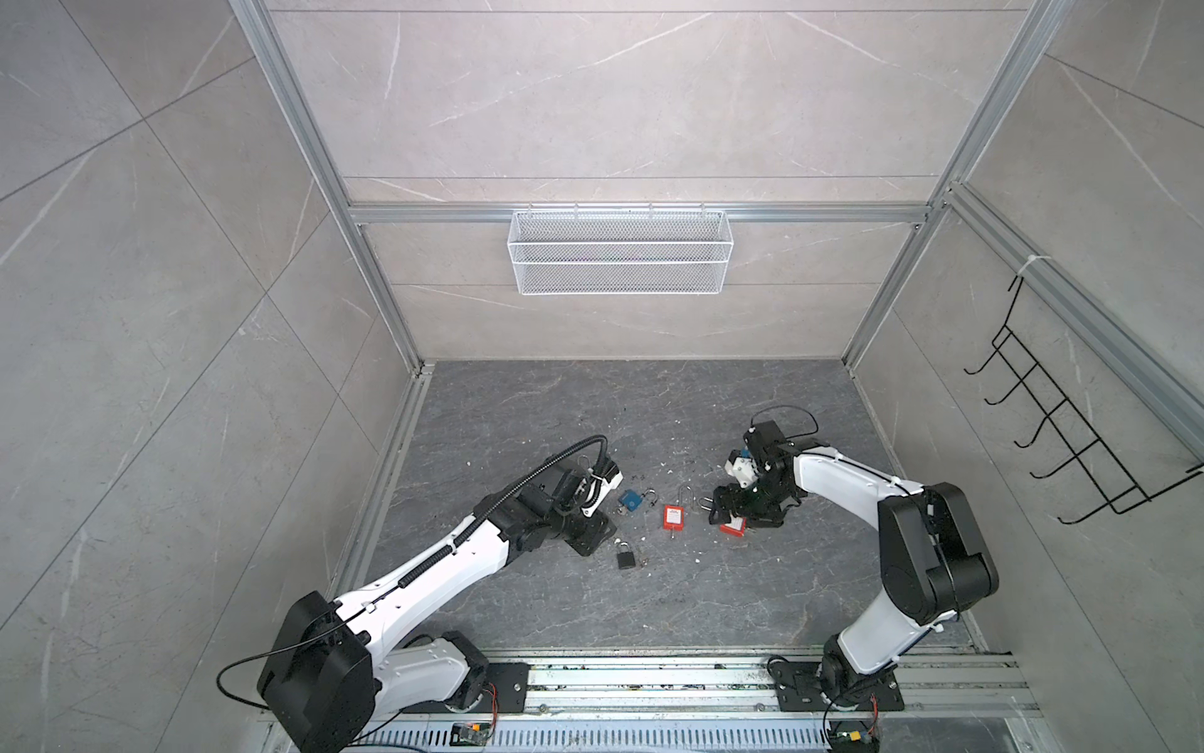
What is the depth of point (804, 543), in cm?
91.4
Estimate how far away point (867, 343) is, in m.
1.203
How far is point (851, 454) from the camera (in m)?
1.045
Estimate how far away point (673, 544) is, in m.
0.910
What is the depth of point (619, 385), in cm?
118.4
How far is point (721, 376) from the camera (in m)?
1.208
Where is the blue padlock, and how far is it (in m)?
(631, 499), 0.971 m
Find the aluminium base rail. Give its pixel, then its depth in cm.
(702, 701), 74.5 cm
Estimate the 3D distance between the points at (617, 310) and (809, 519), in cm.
64.6
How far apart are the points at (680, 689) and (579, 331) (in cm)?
82.3
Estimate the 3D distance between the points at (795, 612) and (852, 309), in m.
0.758
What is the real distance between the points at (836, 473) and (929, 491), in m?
0.111
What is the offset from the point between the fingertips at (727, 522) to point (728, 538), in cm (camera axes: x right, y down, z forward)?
0.4, 3.3, 0.3
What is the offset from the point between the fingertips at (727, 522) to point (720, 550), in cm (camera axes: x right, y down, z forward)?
-1.6, 5.3, -1.0
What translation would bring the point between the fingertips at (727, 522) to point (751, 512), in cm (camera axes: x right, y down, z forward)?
2.1, -4.2, -9.3
